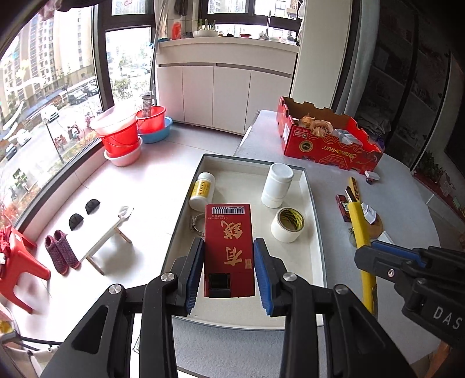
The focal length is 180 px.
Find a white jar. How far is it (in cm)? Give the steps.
Location: (280, 176)
Opposite edges: (265, 182), (288, 189)
Apparent size = √((288 − 265)² + (189 − 182)²) = 24 px
Actual size ≈ 3.7 cm
Distance from the camera = focal length × actual size / apparent size = 180 × 3.7 / 24 = 27.8 cm
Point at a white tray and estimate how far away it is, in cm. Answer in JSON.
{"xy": [239, 179], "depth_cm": 34.5}
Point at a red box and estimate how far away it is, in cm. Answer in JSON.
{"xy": [228, 268], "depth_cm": 11.0}
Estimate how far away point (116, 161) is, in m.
1.114
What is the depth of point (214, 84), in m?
1.154
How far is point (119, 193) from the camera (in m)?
0.999
